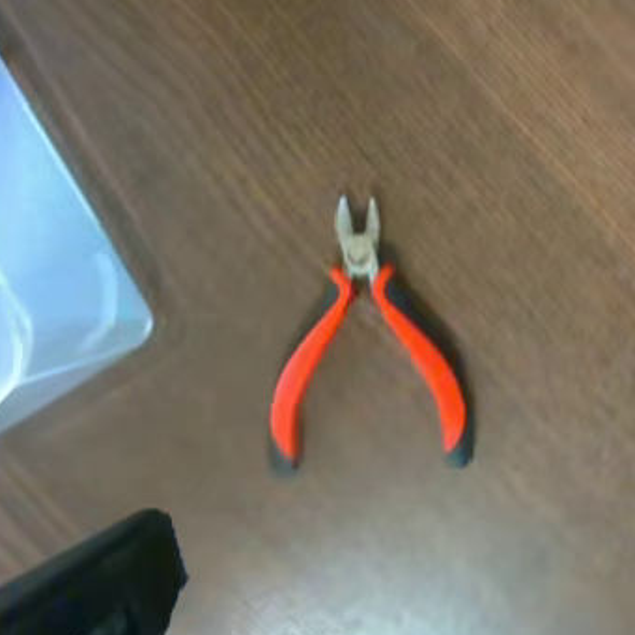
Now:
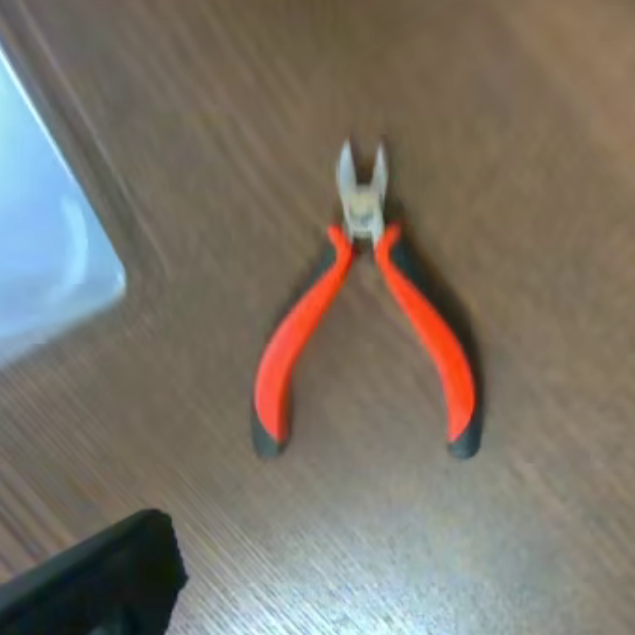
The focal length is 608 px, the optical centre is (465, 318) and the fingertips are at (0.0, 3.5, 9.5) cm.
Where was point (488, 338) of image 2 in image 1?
[475, 361]
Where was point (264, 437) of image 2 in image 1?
[279, 458]
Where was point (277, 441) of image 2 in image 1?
[291, 461]
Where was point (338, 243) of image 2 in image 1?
[340, 283]
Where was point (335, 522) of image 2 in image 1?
[346, 532]
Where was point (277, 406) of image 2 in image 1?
[290, 429]
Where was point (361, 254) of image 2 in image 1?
[360, 292]
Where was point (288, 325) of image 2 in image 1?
[297, 357]
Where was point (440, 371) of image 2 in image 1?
[433, 391]
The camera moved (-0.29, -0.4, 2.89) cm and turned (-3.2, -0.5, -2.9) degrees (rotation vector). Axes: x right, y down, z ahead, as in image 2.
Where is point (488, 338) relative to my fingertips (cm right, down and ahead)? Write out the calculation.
Match in image 1: (475, 361)
Lens distortion: small, but the point shifts too little to triangulate reliably
Estimated depth ≈ 21.5 cm
Right of the camera = (x − centre x) × depth ÷ focal length = (488 − 465) × 21.5 ÷ 608 = 0.8 cm
Down from the camera = (y − centre y) × depth ÷ focal length = (338 − 318) × 21.5 ÷ 608 = 0.7 cm
From the fingertips = (right, down, depth) − fingertips = (0.8, 0.7, 21.5) − (0.0, 3.5, 9.5) = (0.8, -2.8, 12.0) cm
Would closing now pinch that exact spot? no
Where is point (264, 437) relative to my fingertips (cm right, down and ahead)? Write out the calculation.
Match in image 1: (279, 458)
Lens distortion: small
Corrected for the turn = (279, 458) rotated by (3.2, 0.5, 2.9) degrees = (281, 413)
Disparity in y = 413 − 437 = -24 px
Pixels from centre = 413 − 318 = 95 px
Depth = (focal length × move down − pixels from centre × move ahead) ÷ disparity = (608 × (-0.4) − 95 × 2.89) ÷ (-24) = (-243.2 − 274.55) ÷ (-24) = -517.75 ÷ (-24) = 21.6 cm
Right of the camera = (x − centre x) × depth ÷ focal length = (264 − 465) × 21.6 ÷ 608 = -7.1 cm
Down from the camera = (y − centre y) × depth ÷ focal length = (437 − 318) × 21.6 ÷ 608 = 4.2 cm
From the fingertips = (right, down, depth) − fingertips = (-7.1, 4.2, 21.6) − (0.0, 3.5, 9.5) = (-7.1, 0.7, 12.1) cm
Would closing now pinch that exact spot? no
